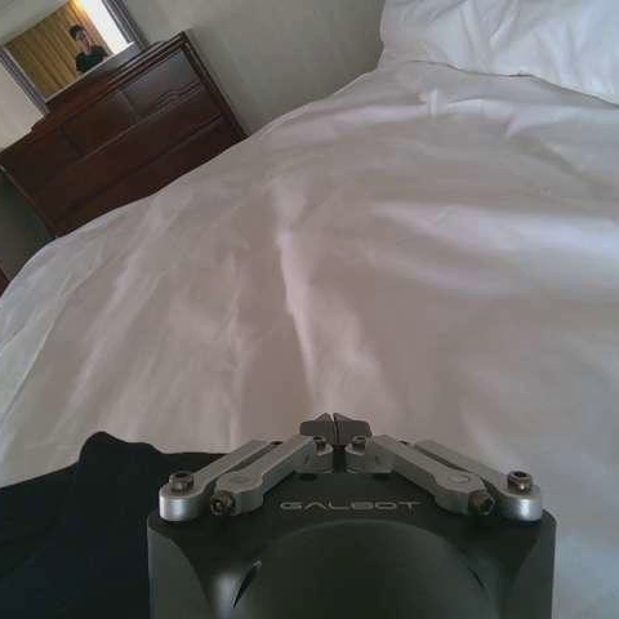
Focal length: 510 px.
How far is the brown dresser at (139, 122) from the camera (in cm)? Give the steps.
Real span: about 111.5 cm
Edges: (22, 192), (212, 80)
Apparent span = sqrt((212 - 22)^2 + (192 - 80)^2) = 221 px
Distance = focal length * real span / apparent span = 510 * 111.5 / 221 = 257.3 cm
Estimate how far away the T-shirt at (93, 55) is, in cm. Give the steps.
Real span: about 17.5 cm
Edges: (76, 66), (104, 49)
Apparent span = sqrt((104 - 76)^2 + (66 - 49)^2) = 33 px
Distance = focal length * real span / apparent span = 510 * 17.5 / 33 = 270.5 cm
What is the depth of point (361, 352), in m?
0.374
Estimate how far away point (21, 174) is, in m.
2.499
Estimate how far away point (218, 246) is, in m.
0.694
